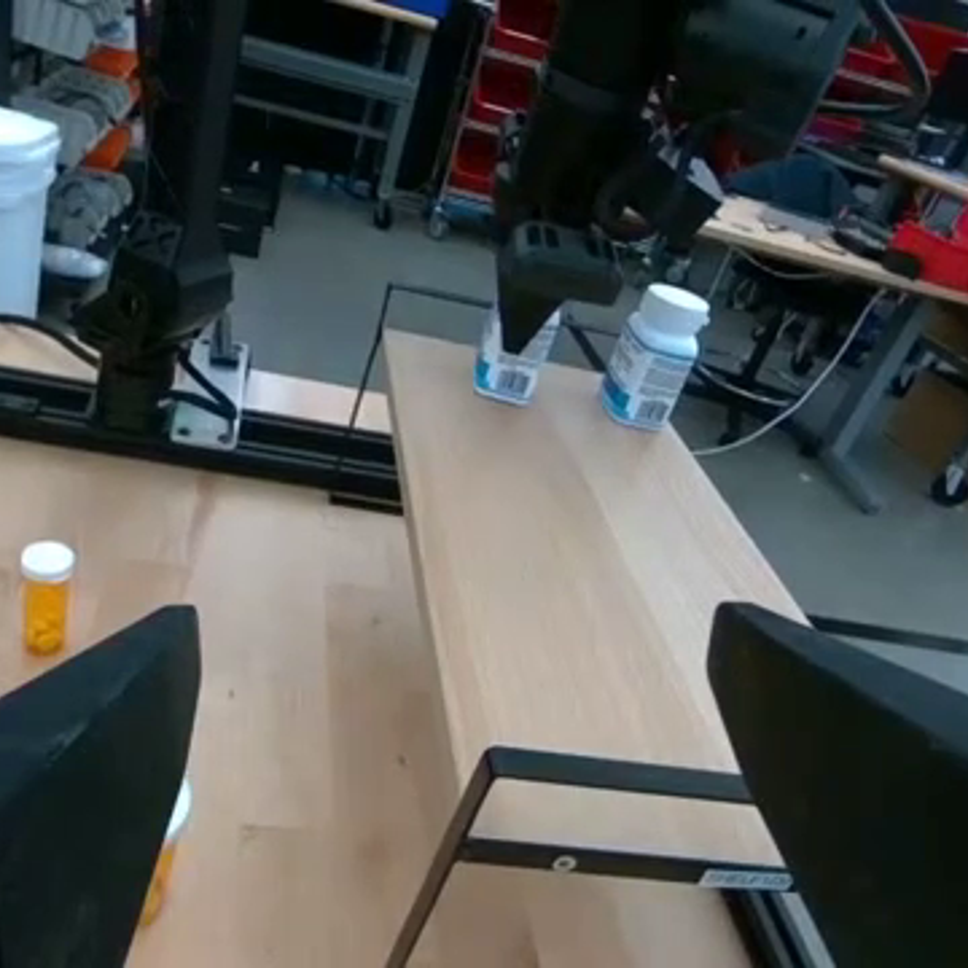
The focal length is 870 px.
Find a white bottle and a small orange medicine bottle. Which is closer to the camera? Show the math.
White bottle: at (654, 353), depth ≈ 53.3 cm
Small orange medicine bottle: at (47, 560), depth ≈ 45.2 cm
Compare the depths: 45.2 < 53.3
Closer: small orange medicine bottle
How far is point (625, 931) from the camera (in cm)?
41.8
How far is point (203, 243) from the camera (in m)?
0.591
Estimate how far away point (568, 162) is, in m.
0.443
